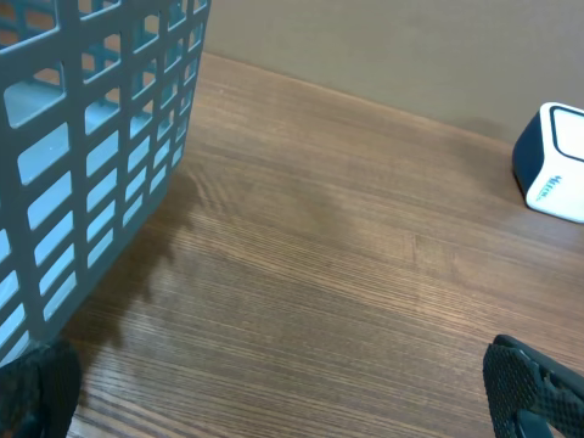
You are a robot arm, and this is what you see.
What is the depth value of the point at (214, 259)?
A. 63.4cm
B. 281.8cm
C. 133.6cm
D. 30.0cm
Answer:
D.
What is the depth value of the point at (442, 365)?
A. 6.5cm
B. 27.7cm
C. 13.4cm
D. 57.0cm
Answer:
B.
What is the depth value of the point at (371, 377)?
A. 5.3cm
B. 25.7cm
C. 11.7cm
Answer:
B.
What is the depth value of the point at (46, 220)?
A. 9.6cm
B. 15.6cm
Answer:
B.
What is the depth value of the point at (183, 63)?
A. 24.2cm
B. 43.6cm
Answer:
A.
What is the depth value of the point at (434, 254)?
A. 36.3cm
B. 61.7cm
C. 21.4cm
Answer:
A.
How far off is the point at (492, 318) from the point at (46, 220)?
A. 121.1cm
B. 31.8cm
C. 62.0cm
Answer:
B.
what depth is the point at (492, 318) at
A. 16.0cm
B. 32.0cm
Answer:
B.
